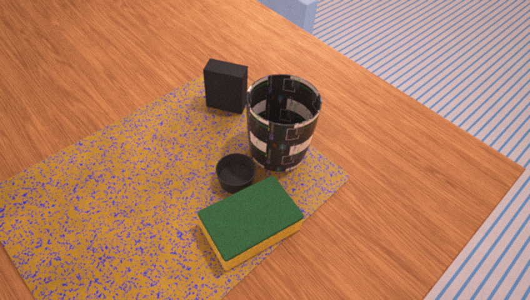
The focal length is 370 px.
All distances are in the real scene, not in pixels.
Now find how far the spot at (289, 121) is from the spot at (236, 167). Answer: 11 cm
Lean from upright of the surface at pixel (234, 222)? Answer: 90°
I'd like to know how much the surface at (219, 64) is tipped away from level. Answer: 0°
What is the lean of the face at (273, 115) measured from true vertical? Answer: 6°
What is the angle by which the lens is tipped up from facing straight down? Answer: 40°
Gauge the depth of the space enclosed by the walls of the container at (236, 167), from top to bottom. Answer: 2 cm
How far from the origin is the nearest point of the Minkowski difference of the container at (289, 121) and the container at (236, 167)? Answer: 1 cm
